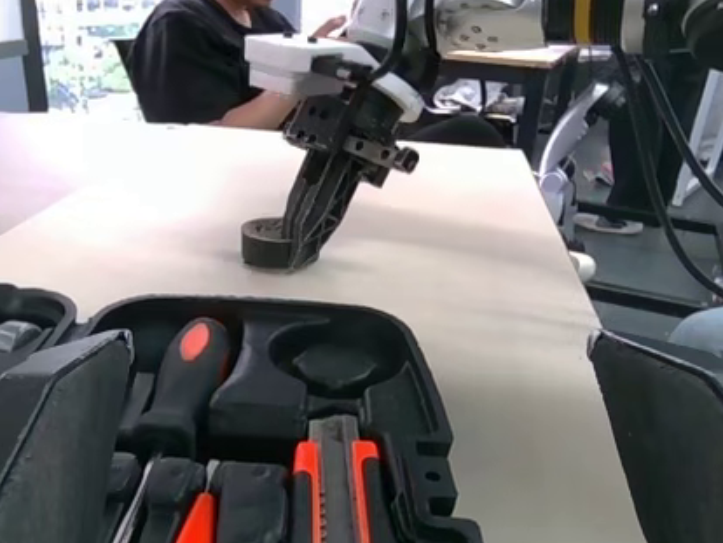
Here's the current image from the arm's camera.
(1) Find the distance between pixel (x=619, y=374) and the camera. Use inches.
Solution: 4
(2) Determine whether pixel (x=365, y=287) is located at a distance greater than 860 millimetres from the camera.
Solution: no
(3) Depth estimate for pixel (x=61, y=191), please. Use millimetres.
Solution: 542
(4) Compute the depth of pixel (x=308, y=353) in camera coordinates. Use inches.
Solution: 12
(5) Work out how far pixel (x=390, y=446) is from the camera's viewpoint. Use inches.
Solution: 9
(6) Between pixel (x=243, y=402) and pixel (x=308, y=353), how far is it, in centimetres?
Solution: 5
